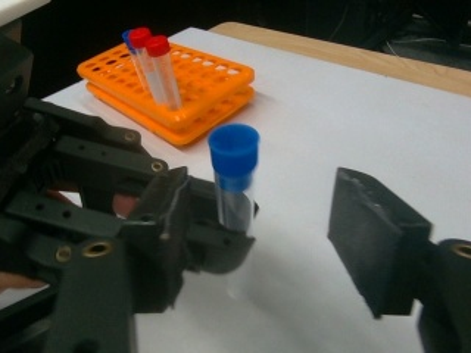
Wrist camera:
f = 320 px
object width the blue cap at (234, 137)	1.4 cm
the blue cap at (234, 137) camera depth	10.2 cm
